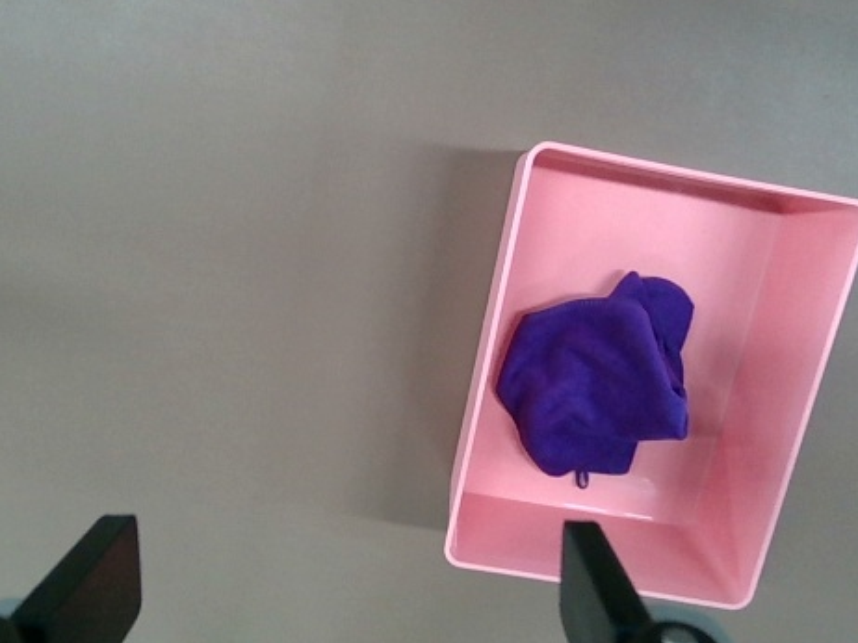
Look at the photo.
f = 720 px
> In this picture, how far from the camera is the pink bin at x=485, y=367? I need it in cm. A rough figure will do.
About 51cm.
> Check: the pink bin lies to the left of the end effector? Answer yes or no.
No.
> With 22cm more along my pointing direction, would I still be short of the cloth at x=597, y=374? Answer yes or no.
Yes.
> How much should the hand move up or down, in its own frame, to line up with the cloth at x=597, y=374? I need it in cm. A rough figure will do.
7cm down.
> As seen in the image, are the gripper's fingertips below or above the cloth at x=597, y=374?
Below.
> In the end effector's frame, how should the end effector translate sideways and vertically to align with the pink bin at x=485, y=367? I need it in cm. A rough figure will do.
7cm to the right; 5cm down.
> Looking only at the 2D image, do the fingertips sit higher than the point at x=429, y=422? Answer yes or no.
No.
